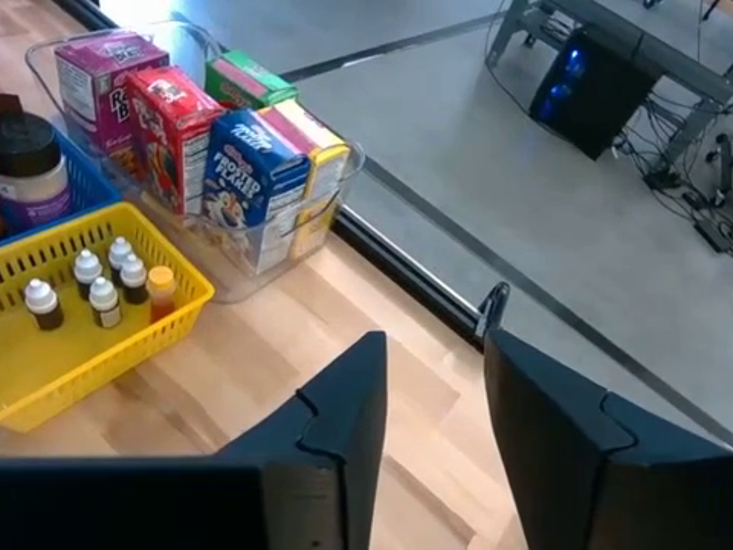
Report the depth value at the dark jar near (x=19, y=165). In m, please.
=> Roughly 0.34 meters.
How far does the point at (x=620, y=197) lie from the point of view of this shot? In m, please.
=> Roughly 2.40 meters.
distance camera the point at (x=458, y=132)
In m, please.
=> Roughly 2.39 meters.
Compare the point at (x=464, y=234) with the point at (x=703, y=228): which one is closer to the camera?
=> The point at (x=464, y=234).
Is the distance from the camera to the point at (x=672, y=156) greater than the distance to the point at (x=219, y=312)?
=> Yep.
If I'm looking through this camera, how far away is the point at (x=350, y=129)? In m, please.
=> Roughly 2.17 meters.
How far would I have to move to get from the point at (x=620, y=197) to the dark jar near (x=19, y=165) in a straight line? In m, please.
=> Roughly 2.57 meters.
